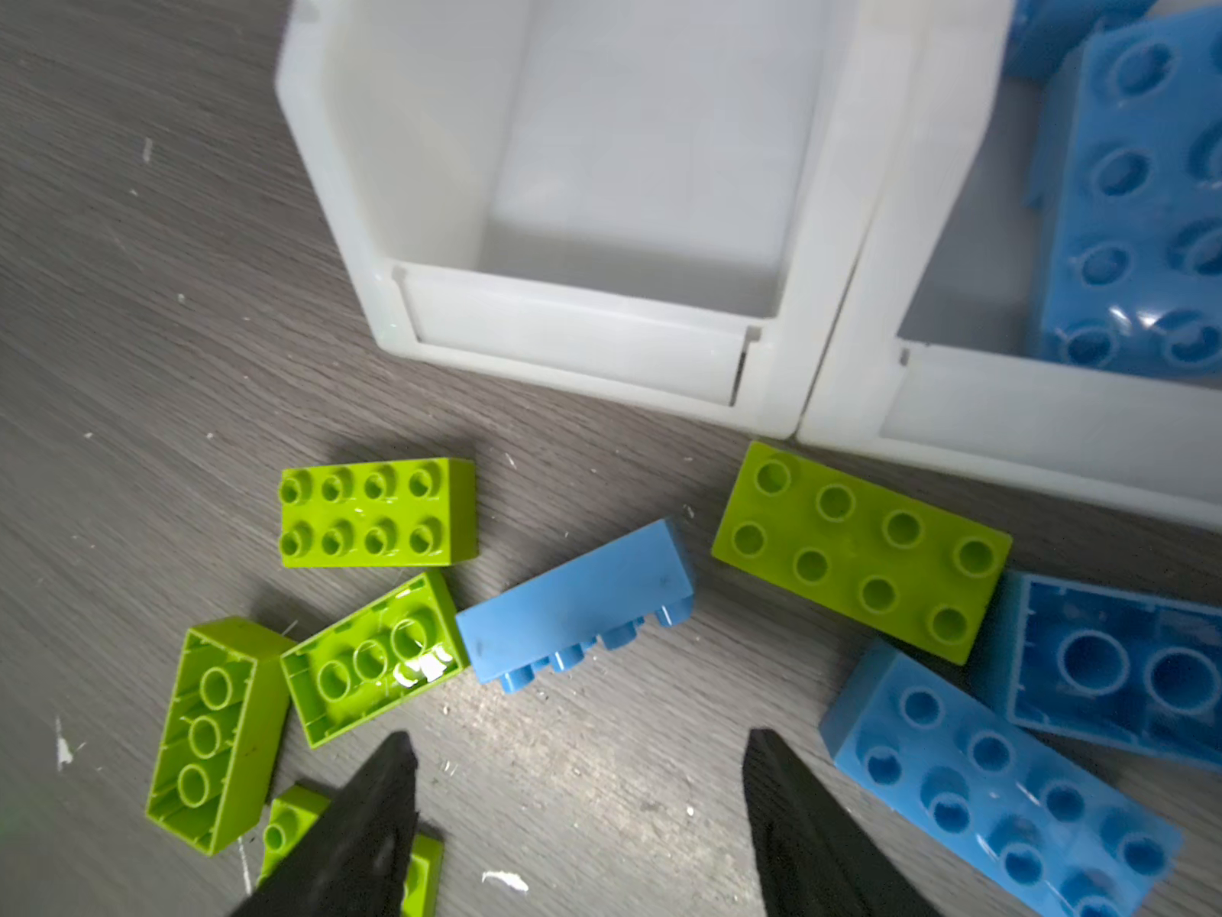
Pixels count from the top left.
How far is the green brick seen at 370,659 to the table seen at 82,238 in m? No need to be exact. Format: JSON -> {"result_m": 0.23}
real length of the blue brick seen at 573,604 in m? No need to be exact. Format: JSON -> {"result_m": 0.06}
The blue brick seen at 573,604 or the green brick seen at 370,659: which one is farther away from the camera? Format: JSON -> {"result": "green brick"}
